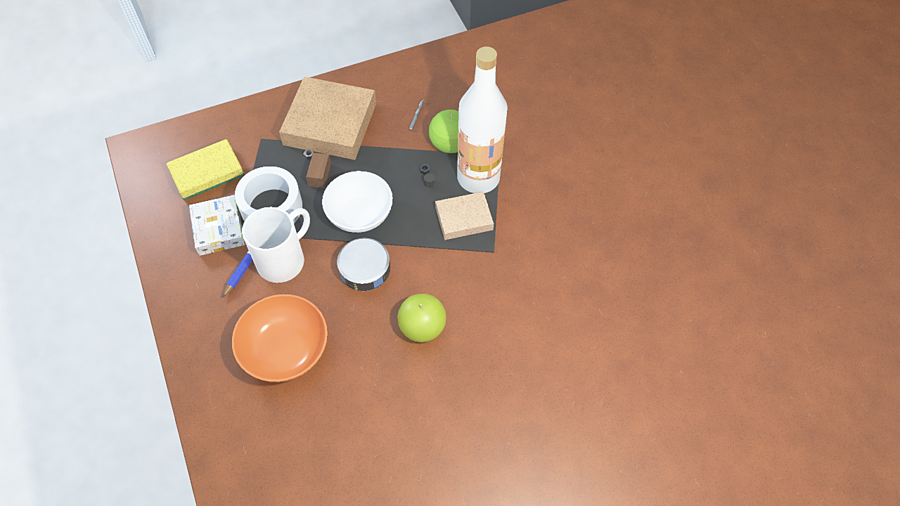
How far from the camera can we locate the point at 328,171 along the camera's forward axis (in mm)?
1392

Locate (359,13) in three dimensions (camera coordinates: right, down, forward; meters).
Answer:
(-0.308, -0.819, 2.691)

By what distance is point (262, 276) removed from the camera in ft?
4.241

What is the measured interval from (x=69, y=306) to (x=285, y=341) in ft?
3.861

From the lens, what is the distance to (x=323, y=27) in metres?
2.655

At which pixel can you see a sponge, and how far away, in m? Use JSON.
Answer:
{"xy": [205, 169], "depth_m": 1.374}

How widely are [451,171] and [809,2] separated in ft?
2.814

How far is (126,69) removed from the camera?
100.64 inches

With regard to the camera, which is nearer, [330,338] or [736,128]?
[330,338]

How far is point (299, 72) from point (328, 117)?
4.009 feet

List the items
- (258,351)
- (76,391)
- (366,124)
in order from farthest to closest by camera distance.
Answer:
(76,391) > (366,124) > (258,351)

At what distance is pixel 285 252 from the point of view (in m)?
1.227

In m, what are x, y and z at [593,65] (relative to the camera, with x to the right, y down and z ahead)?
(0.279, -0.365, 1.536)

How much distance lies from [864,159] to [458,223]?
75.4 cm

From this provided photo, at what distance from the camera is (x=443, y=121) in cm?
137.2

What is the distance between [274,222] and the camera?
127.5 centimetres

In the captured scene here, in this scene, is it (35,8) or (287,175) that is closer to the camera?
(287,175)

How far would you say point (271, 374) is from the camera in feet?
3.939
